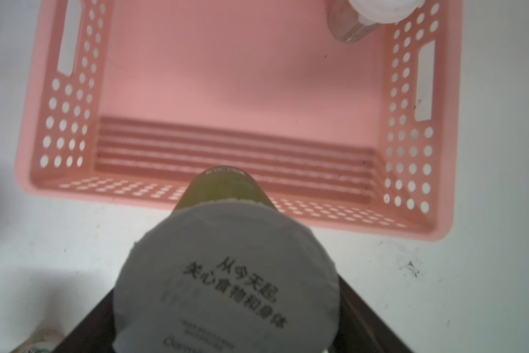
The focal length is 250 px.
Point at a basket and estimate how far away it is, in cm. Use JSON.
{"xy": [193, 70], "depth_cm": 27.3}
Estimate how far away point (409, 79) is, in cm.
24.5
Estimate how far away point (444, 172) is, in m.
0.20
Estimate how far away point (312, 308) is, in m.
0.07
